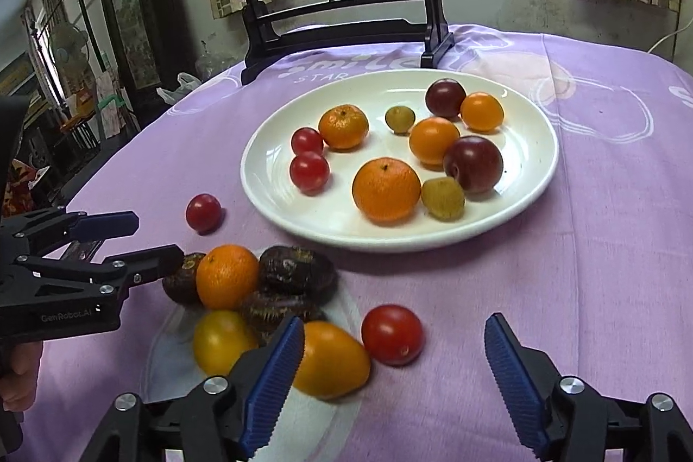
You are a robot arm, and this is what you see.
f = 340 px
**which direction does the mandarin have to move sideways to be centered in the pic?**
right

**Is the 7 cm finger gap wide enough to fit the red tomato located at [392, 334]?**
yes

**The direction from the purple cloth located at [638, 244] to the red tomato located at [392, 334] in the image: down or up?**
down

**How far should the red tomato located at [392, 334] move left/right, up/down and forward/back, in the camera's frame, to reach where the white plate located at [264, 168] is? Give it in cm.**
left 10.7 cm, up 9.9 cm, forward 10.8 cm

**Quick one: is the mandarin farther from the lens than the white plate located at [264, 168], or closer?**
closer

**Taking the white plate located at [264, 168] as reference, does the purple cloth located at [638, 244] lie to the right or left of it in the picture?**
right

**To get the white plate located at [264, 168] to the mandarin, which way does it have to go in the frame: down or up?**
down

